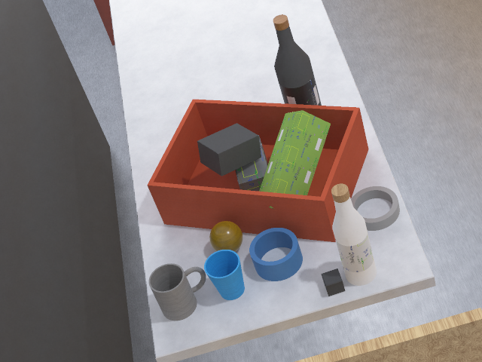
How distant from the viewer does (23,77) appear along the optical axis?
2817 millimetres

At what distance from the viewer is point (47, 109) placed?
9.837 ft

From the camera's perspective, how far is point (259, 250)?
203.4 centimetres

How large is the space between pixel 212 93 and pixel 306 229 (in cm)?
55.0

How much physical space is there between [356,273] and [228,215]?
1.014 ft

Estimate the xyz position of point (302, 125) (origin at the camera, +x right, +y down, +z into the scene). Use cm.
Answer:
(12.2, -11.0, 205.0)

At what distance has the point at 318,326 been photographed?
3068mm

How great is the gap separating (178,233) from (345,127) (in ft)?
1.35

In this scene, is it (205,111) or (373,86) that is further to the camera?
(373,86)

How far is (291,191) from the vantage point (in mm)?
2036

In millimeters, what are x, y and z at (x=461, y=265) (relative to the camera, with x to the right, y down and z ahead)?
(660, 251, 3097)

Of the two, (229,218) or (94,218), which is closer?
(229,218)

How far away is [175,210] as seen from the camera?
2.13m

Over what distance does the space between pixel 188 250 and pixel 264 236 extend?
17.8 cm

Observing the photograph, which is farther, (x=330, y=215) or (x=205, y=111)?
(x=205, y=111)

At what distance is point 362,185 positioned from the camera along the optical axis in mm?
2122

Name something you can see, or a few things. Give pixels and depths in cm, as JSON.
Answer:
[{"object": "bottle", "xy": [294, 68], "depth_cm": 212.4}, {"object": "block", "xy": [333, 282], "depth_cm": 192.0}]

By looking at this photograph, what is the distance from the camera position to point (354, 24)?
404.3 cm
